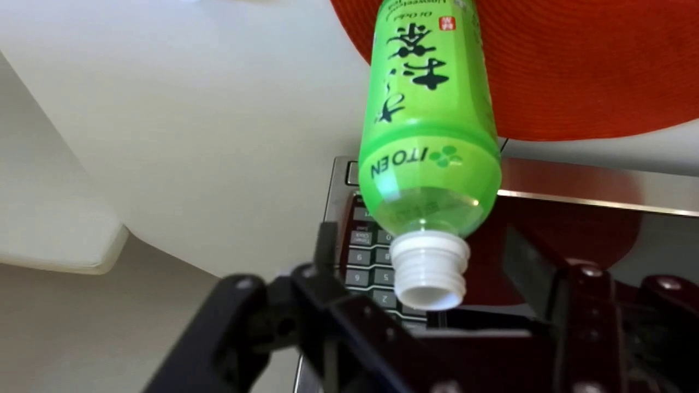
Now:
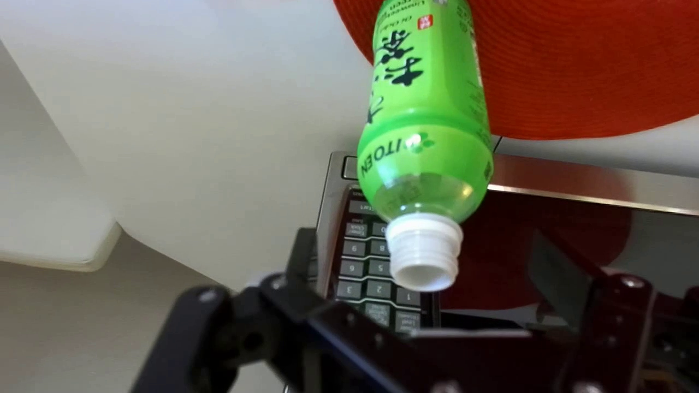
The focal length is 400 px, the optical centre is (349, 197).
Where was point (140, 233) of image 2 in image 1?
[146, 236]
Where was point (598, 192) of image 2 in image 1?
[606, 195]
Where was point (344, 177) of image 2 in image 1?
[348, 183]
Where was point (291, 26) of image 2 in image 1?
[292, 32]
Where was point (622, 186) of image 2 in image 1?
[631, 188]
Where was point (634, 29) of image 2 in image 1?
[644, 30]
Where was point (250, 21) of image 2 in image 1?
[250, 28]
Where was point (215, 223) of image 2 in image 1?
[221, 225]
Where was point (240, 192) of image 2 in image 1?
[244, 196]
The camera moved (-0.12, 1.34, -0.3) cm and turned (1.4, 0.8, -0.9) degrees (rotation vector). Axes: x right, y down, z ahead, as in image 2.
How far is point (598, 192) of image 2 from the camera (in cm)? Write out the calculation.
Same point in image 1: (606, 195)
Lens distortion: small
Without the rotation = (606, 195) rotated by (-1.4, -0.8, 0.9) degrees = (598, 209)
Disparity in y = 209 - 192 = 17 px
Pixels from centre = 209 - 197 = 12 px
Depth = (focal length × move down - pixels from centre × move ahead) / disparity = (400 × 1.34 - 12 × (-0.3)) / 17 = (536 - (-3.6)) / 17 = 539.6 / 17 = 31.7 cm
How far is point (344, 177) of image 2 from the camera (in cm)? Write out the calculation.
Same point in image 1: (348, 183)
Lens distortion: small
Without the rotation = (348, 183) rotated by (-1.4, -0.8, 0.9) degrees = (343, 193)
Disparity in y = 193 - 177 = 16 px
Pixels from centre = 193 - 197 = -4 px
Depth = (focal length × move down - pixels from centre × move ahead) / disparity = (400 × 1.34 - (-4) × (-0.3)) / 16 = (536 - 1.2) / 16 = 534.8 / 16 = 33.4 cm
